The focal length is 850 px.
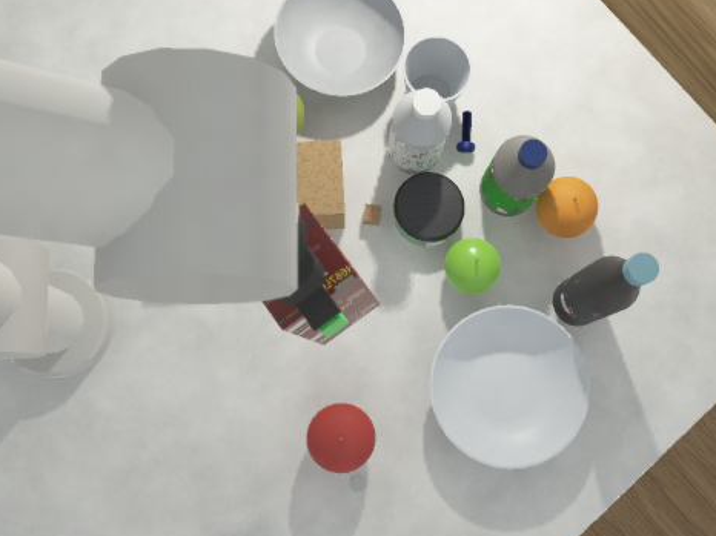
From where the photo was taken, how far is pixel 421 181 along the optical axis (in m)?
1.01

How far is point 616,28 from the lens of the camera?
1.09m

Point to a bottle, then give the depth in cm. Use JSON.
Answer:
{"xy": [603, 287], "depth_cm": 85.8}

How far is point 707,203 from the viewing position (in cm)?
104.7

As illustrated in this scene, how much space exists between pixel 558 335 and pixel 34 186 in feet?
2.44

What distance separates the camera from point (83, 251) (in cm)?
101.8

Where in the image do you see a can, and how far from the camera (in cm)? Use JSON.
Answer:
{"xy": [427, 209], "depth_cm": 100.1}

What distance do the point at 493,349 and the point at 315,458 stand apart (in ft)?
0.81

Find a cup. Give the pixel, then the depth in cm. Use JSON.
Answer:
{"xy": [437, 66], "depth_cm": 104.6}

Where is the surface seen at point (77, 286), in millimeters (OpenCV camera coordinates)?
(-313, 21, 976)

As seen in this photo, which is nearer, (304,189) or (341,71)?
(304,189)

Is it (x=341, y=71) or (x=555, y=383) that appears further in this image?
(x=341, y=71)

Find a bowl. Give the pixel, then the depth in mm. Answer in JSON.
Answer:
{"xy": [509, 386], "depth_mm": 997}

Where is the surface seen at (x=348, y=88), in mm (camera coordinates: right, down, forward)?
(-12, -220, 1049)

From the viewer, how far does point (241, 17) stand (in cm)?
107.6

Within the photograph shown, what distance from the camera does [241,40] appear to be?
107.0 cm

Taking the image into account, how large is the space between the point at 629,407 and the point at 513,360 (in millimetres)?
150

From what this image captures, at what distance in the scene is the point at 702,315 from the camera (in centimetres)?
102.1

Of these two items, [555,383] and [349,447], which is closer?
[349,447]

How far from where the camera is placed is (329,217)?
0.97m

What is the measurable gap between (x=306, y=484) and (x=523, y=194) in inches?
16.15
